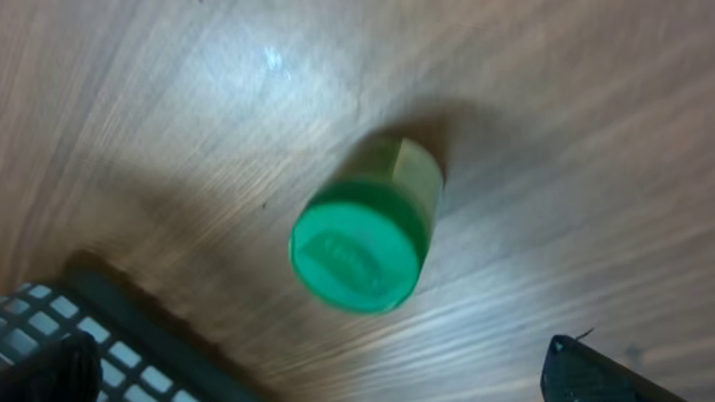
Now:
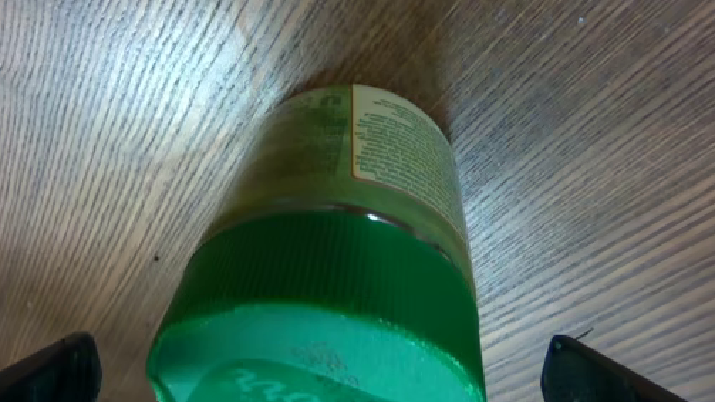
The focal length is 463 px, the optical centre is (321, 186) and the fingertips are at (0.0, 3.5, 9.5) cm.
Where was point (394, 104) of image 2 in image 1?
[420, 151]
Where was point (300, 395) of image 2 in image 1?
[347, 255]
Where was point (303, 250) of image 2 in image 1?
[368, 195]
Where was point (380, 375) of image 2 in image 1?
[385, 251]
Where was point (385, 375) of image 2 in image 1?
[387, 251]
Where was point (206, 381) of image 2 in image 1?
[313, 238]
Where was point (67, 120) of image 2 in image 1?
[250, 117]
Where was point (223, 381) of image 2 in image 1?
[320, 240]
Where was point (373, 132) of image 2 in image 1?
[406, 161]
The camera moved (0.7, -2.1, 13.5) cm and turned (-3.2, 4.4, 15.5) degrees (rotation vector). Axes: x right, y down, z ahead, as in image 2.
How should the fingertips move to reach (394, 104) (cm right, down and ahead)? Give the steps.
In image 1: (420, 151)
Lens distortion: small
Corrected for the turn = (420, 151) rotated by (3.2, -4.4, -15.5) degrees = (368, 105)
Disparity in x = 368 - 394 = -26 px
Pixels from centre = 368 - 321 = 47 px
Depth = (focal length * move right - pixels from centre * move ahead) / disparity = (463 * 0.7 - 47 * 13.5) / (-26) = (324.1 - 634.5) / (-26) = -310.4 / (-26) = 11.9 cm
Right of the camera = (x - centre x) * depth / focal length = (394 - 321) * 11.9 / 463 = 1.9 cm
Down from the camera = (y - centre y) * depth / focal length = (104 - 186) * 11.9 / 463 = -2.1 cm
From the fingertips = (right, down, depth) - fingertips = (1.9, -2.1, 11.9) - (0.0, 3.5, 9.5) = (1.9, -5.6, 2.4) cm
Between the fingers? no
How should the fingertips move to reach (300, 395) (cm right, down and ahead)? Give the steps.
In image 1: (347, 255)
Lens distortion: small
Corrected for the turn = (347, 255) rotated by (3.2, -4.4, -15.5) degrees = (326, 224)
Disparity in y = 224 - 395 = -171 px
Pixels from centre = 224 - 186 = 38 px
Depth = (focal length * move down - pixels from centre * move ahead) / disparity = (463 * (-2.1) - 38 * 13.5) / (-171) = (-972.3 - 513) / (-171) = -1485.3 / (-171) = 8.7 cm
Right of the camera = (x - centre x) * depth / focal length = (300 - 321) * 8.7 / 463 = -0.4 cm
Down from the camera = (y - centre y) * depth / focal length = (395 - 186) * 8.7 / 463 = 3.9 cm
From the fingertips = (right, down, depth) - fingertips = (-0.4, 3.9, 8.7) - (0.0, 3.5, 9.5) = (-0.4, 0.4, -0.8) cm
Between the fingers? yes
